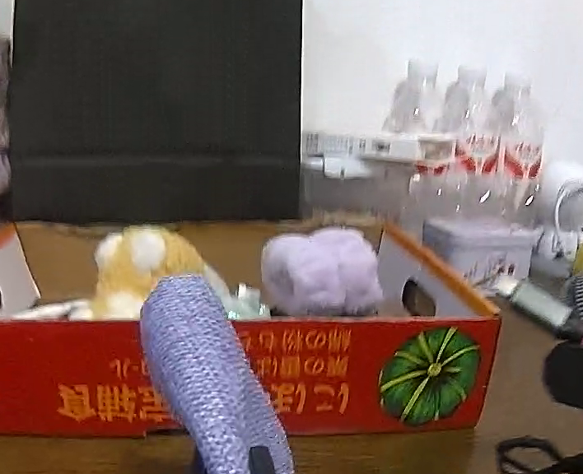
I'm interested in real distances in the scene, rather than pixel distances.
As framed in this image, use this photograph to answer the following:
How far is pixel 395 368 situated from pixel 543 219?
45.1cm

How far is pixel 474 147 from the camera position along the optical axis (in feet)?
2.114

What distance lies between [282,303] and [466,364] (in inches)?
4.53

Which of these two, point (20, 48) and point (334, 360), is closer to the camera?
point (334, 360)

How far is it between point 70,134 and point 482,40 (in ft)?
1.539

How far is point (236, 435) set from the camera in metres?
0.122

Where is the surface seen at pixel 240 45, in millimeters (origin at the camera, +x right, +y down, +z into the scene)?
(-41, -164, 507)

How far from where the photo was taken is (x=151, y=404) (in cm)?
30.2

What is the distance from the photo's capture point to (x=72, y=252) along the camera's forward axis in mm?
499

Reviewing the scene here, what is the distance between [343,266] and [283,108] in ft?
0.717

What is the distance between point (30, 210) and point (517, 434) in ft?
1.384

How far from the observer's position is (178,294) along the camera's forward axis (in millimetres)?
151

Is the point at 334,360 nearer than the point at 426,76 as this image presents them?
Yes

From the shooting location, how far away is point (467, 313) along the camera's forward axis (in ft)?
1.173

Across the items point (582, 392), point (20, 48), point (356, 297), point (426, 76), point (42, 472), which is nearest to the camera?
point (582, 392)

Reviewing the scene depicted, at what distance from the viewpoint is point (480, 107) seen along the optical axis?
2.167 ft

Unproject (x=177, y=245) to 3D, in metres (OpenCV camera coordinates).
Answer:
(-0.065, 0.005, 0.347)

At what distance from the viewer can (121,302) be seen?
1.065 ft

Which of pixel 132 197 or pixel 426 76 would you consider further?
pixel 426 76

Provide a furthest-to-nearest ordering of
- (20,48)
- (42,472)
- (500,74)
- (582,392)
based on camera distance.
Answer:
(500,74)
(20,48)
(42,472)
(582,392)

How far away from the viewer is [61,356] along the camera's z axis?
288mm

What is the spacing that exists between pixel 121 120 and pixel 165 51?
70mm

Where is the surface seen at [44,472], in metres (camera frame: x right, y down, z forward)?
(-0.122, 0.115, 0.270)
